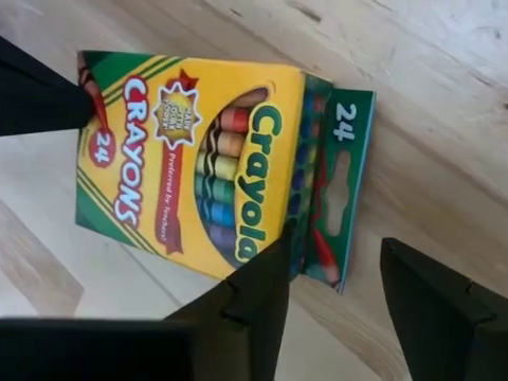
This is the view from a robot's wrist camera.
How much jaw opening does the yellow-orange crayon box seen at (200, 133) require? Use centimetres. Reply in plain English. Approximately 7.1cm.
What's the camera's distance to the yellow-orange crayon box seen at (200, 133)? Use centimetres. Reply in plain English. It's roughly 11.3cm from the lens.
